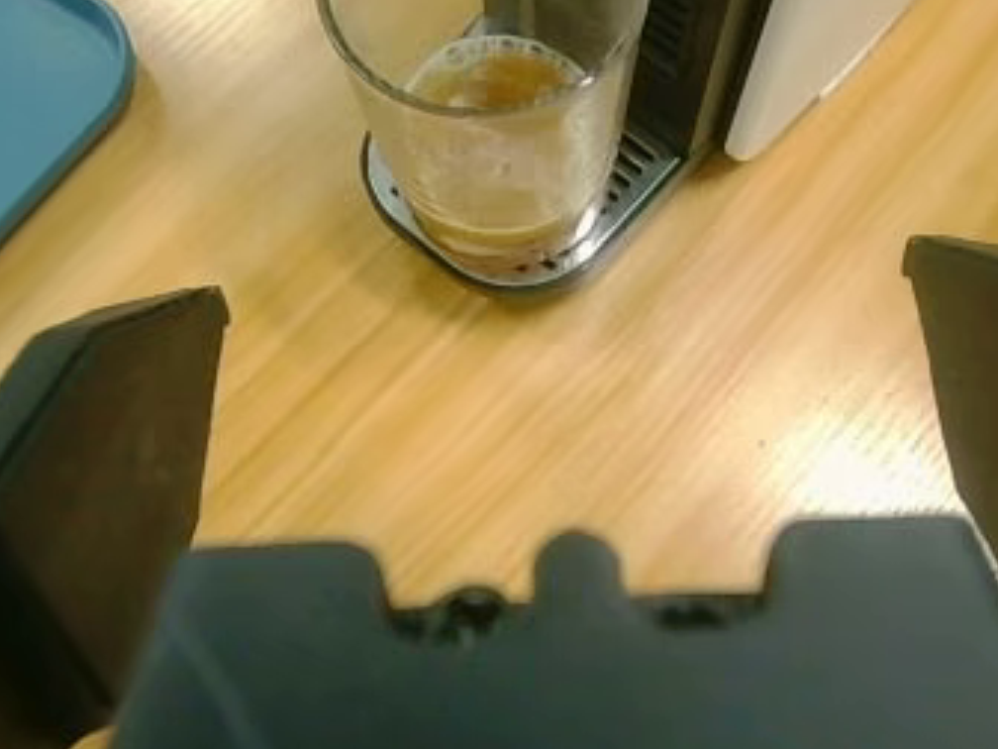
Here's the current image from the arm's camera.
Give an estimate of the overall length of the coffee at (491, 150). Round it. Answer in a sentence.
I'd put the coffee at (491, 150) at 6 centimeters.
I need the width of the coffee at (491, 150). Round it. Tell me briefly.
Roughly 4 centimeters.
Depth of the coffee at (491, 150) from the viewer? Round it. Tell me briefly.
About 20 centimeters from the camera.
